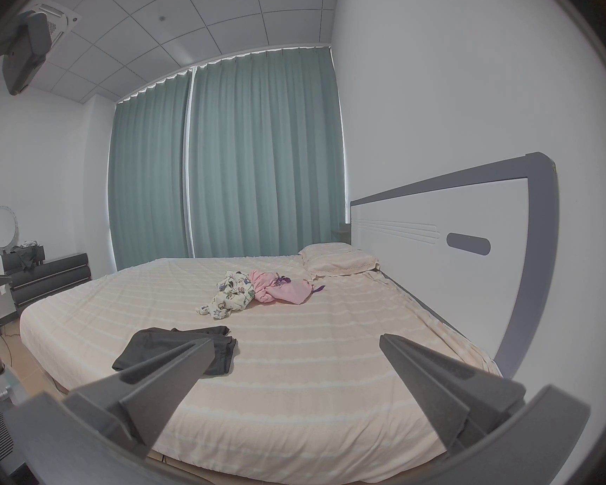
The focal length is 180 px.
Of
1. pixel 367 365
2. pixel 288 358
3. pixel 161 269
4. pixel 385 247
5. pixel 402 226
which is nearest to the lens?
pixel 367 365

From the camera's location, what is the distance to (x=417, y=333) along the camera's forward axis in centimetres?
45.3

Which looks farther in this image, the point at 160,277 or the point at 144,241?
the point at 144,241

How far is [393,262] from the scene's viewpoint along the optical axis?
32.66 inches

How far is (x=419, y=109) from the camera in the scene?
0.51 metres

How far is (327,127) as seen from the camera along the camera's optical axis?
1780 mm

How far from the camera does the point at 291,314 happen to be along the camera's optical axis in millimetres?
627

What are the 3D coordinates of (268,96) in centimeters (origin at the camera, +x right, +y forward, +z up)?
(-36.6, 172.4, 166.3)

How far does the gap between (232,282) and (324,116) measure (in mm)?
1922

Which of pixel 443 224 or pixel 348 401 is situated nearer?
pixel 348 401

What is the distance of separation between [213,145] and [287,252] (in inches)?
58.95

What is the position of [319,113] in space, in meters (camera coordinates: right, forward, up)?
(0.196, 1.752, 1.402)

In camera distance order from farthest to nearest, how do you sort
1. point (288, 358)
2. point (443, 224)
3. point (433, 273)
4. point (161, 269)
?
point (161, 269)
point (433, 273)
point (443, 224)
point (288, 358)

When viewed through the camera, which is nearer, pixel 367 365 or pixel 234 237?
pixel 367 365

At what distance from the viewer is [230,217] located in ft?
6.28

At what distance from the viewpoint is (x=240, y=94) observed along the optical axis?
67.47 inches

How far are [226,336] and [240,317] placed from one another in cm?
12.2

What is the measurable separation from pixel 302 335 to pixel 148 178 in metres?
2.62

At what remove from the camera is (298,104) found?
5.725ft

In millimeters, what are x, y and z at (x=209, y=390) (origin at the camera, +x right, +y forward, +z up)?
(-194, 284, -310)

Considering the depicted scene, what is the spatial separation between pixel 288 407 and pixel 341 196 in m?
1.87

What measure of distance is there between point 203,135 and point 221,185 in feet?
2.24

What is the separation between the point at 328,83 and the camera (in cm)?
168.3
